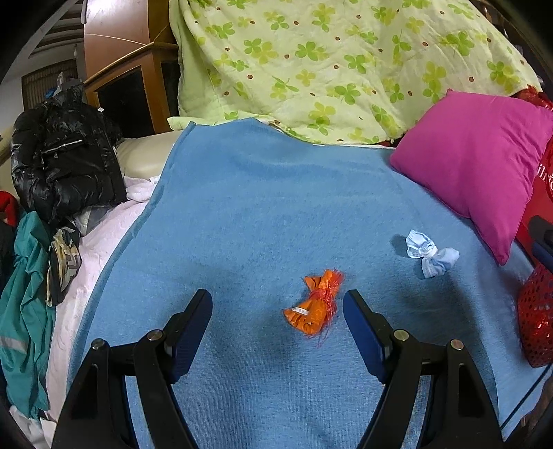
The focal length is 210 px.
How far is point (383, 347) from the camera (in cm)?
6.5
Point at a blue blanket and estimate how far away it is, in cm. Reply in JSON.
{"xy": [259, 214], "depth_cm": 33.6}
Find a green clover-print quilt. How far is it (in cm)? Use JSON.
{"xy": [328, 58], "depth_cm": 59.1}
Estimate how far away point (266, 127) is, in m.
0.508
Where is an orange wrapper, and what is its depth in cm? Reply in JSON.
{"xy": [316, 304], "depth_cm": 20.1}
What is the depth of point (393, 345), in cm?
6.6
